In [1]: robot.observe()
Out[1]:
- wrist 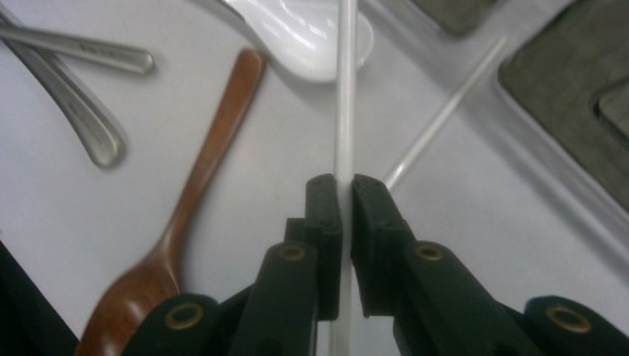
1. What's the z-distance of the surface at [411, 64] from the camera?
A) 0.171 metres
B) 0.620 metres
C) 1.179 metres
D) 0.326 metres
A
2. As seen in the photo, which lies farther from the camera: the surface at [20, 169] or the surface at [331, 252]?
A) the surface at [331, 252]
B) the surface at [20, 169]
B
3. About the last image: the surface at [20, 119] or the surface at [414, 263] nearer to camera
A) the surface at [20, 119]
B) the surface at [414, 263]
B
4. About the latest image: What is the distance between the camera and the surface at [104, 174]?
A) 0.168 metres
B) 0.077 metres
A
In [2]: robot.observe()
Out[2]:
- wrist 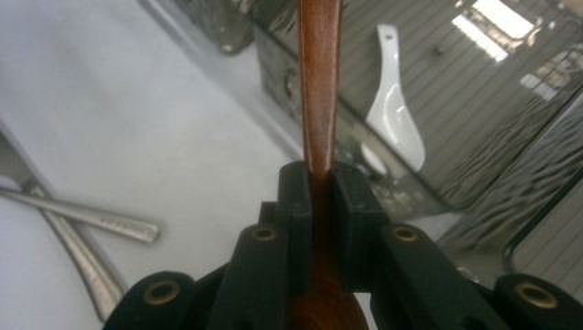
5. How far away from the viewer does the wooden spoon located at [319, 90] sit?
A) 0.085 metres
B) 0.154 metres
A
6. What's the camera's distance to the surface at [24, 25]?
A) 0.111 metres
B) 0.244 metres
B
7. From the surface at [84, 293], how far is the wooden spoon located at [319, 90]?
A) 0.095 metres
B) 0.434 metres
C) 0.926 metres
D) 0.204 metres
D
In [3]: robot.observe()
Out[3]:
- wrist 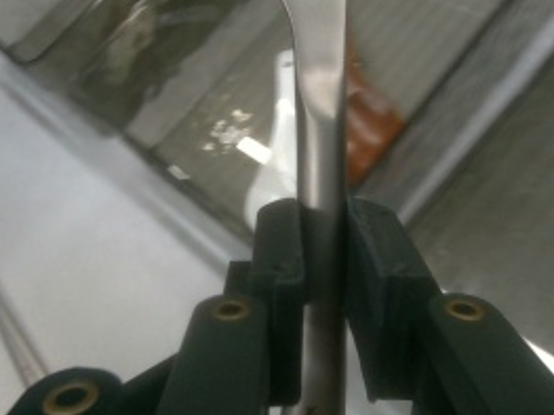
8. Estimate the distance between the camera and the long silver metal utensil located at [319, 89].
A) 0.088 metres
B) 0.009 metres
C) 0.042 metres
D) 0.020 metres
A
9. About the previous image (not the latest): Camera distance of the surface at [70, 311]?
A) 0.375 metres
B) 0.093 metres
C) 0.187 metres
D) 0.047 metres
C
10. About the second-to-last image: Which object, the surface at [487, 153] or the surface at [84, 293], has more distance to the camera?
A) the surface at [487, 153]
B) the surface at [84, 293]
A
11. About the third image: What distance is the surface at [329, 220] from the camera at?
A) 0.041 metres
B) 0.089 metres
B
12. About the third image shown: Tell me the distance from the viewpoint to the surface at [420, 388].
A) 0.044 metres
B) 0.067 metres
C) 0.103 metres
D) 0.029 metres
B
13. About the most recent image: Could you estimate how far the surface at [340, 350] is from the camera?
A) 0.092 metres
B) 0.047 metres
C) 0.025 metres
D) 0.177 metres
A
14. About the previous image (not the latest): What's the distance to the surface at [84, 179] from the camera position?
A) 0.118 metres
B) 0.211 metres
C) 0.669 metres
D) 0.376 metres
B
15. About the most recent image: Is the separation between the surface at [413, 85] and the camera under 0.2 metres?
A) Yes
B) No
B
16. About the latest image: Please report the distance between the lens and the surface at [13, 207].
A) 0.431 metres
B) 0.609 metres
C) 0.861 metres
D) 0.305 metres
D
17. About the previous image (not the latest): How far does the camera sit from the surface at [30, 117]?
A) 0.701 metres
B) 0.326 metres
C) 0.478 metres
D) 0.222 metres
D
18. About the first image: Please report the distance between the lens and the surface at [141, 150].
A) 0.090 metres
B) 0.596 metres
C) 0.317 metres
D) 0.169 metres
D
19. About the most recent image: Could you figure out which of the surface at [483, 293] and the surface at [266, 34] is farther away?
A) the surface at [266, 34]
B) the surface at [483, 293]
A
